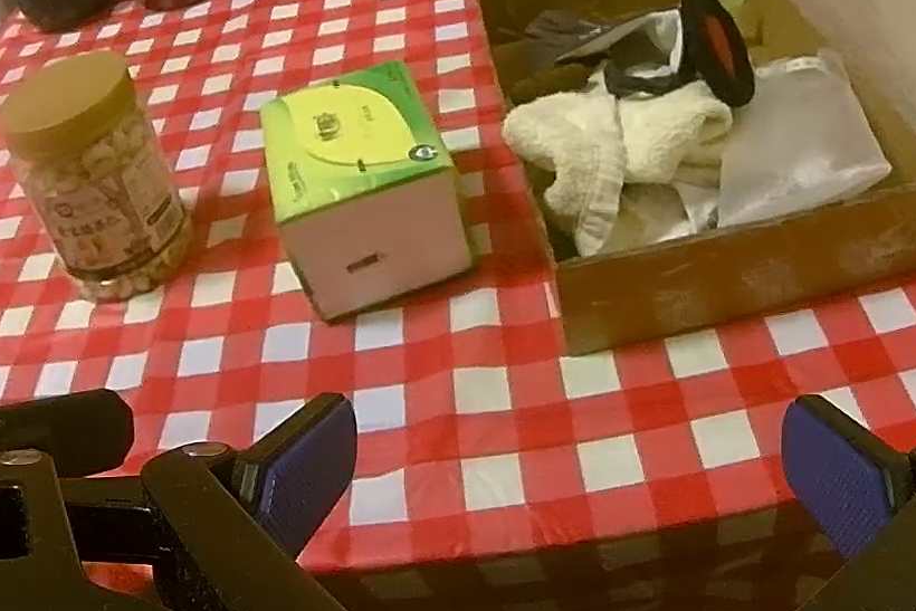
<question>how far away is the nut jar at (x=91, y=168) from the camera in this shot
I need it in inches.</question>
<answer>~17.3 inches</answer>
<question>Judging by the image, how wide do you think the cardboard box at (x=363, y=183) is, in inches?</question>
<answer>~3.8 inches</answer>
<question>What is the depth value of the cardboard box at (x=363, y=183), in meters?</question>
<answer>~0.418 meters</answer>
